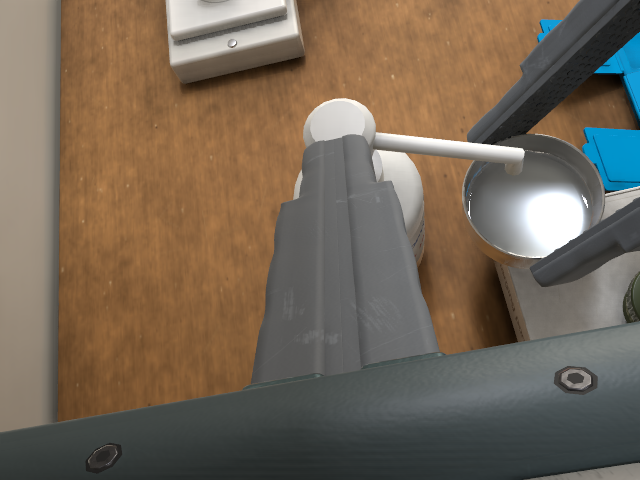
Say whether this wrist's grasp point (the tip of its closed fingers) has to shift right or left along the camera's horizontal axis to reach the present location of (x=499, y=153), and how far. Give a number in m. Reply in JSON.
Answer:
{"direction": "right", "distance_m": 0.062}

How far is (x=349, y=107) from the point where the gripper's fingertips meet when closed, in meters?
0.045

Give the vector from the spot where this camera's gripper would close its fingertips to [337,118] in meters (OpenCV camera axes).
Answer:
(0.000, -0.025, 0.033)

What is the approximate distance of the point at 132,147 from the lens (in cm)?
43.5

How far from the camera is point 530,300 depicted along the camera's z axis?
0.317m

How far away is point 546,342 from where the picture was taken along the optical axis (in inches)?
3.01

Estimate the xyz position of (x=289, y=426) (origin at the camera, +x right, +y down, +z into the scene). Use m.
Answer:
(-0.004, 0.023, 0.074)

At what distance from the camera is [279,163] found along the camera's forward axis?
1.345 feet

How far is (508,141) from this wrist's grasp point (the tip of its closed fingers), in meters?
0.125

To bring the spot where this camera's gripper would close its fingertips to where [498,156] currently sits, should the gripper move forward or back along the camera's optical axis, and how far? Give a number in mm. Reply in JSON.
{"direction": "forward", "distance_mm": 25}

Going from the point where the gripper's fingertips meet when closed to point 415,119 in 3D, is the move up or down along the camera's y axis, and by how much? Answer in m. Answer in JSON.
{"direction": "up", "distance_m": 0.057}

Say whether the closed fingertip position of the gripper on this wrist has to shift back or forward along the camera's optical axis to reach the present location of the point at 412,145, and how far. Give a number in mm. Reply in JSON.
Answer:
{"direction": "forward", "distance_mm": 32}

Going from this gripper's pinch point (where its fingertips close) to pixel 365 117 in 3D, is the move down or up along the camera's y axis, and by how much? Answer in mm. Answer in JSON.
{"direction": "up", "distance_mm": 25}

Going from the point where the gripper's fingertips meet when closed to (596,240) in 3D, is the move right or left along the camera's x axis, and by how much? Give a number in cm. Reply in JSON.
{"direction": "right", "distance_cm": 10.4}

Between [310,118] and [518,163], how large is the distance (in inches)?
3.28

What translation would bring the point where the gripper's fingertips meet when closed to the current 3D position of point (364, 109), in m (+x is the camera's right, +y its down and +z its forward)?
(0.011, -0.029, 0.035)

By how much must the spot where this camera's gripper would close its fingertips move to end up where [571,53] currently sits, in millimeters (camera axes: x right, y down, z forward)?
(95, -52, 37)

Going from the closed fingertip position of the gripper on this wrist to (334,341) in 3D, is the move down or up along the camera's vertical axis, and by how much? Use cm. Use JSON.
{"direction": "down", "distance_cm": 4.1}
